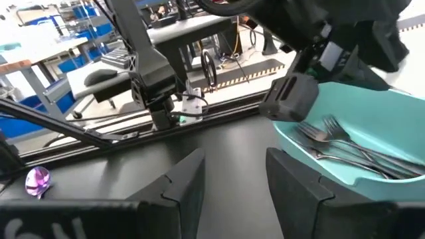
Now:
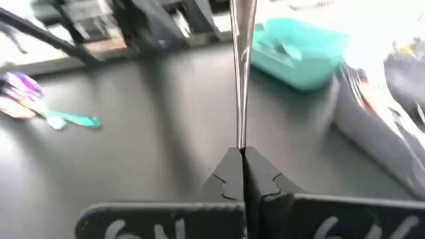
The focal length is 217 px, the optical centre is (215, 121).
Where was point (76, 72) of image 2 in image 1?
[96, 158]
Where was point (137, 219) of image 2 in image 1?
on the gripper
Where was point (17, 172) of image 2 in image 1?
out of view
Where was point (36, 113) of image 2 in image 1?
hidden
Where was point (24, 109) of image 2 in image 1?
hidden
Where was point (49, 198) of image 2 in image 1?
out of view
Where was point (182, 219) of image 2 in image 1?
on the gripper
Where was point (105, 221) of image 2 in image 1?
on the gripper
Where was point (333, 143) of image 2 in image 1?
out of view
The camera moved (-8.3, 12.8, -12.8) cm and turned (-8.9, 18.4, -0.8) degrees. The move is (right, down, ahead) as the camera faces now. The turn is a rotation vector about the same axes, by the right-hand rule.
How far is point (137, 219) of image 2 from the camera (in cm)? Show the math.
Same point in image 1: it moves with the camera, so can't triangulate
Estimated depth ≈ 3.5 cm
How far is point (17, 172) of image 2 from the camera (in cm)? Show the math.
Same point in image 1: out of view, so can't triangulate
Estimated depth ≈ 28.8 cm
